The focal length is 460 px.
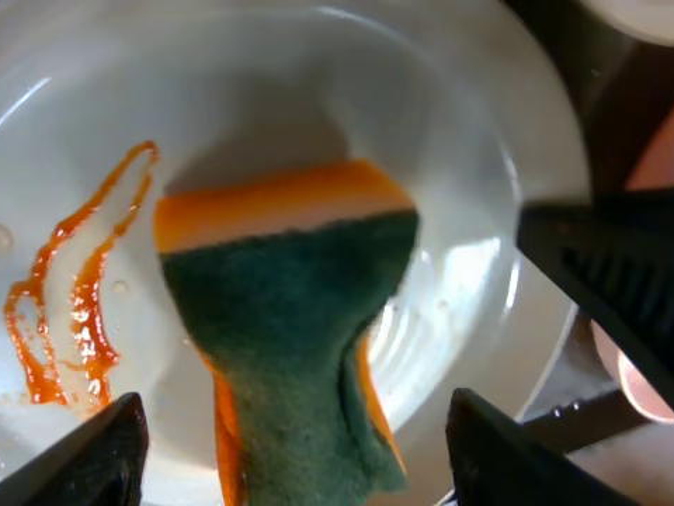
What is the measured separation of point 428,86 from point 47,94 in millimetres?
92

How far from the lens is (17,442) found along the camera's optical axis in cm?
11.3

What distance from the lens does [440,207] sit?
14.1 centimetres

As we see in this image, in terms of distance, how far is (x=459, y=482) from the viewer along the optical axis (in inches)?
3.54

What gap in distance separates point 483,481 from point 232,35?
0.337 feet

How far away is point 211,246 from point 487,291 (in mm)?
109

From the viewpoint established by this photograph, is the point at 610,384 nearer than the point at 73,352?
No

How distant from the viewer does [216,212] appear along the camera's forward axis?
9.8 centimetres

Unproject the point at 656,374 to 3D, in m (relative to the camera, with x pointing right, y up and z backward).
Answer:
(0.082, -0.031, -0.124)

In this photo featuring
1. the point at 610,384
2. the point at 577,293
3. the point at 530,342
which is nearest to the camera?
the point at 577,293

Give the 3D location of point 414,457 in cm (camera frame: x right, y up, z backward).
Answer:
(2.8, -7.5, -16.8)

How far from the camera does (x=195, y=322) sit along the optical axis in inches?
3.59

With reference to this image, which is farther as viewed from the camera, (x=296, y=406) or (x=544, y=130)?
(x=544, y=130)

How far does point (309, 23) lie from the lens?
106 mm

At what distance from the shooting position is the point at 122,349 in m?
0.12

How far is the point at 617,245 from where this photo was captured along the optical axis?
0.12 meters

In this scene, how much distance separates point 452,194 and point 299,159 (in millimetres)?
51
